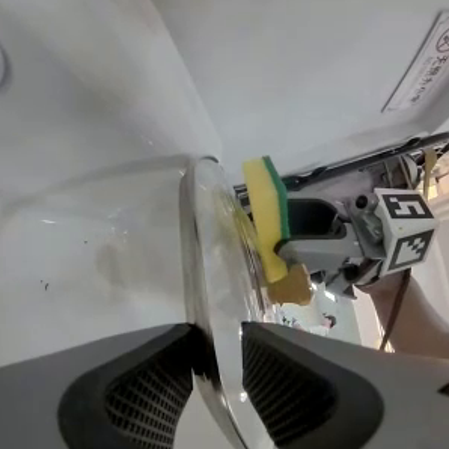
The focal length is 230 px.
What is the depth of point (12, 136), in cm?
8.4
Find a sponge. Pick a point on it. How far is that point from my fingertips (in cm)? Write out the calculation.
Where the fingertips would meet: at (230, 312), depth ≈ 11.0 cm
Sponge: at (265, 187), depth ≈ 20.6 cm
Ahead = object depth - fingertip depth = 20.6 - 11.0 = 9.6 cm
Right of the fingertips ≈ 4.0 cm
Down from the fingertips ≈ -7.3 cm
Distance = √(ahead² + right² + down²) = √(9.6² + 4.0² + (-7.3)²) = 12.7 cm
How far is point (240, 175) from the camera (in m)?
0.530
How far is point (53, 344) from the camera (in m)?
0.126
